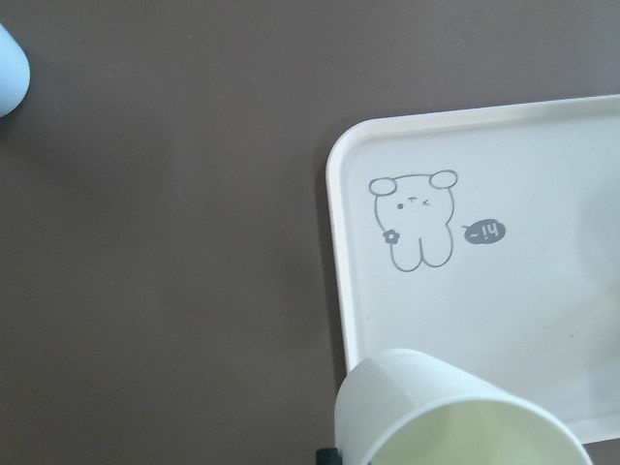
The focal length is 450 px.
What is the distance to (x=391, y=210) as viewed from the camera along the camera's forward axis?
299mm

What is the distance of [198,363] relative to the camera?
0.935 ft

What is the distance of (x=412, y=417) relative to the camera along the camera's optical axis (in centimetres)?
15.5

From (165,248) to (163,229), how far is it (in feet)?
0.041

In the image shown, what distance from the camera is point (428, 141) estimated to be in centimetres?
30.3

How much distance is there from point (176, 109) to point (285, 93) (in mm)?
71

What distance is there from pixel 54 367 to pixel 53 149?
0.137 meters

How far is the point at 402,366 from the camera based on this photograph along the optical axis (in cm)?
20.7

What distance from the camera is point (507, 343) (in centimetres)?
30.0

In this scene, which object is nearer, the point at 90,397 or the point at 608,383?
the point at 90,397

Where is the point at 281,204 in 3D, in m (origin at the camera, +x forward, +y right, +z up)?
(0.294, -0.019, 0.020)

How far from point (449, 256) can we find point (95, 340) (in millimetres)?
234

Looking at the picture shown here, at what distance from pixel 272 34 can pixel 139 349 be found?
221 millimetres

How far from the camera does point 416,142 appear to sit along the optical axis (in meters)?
0.302

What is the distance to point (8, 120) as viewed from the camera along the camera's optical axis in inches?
11.16

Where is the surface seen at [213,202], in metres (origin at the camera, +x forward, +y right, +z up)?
(0.291, -0.062, 0.021)

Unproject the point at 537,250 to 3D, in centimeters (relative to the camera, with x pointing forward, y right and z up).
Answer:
(30.5, 15.3, -1.0)

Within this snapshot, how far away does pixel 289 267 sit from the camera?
0.292 metres

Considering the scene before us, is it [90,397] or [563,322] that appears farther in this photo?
[563,322]

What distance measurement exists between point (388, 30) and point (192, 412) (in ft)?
0.924
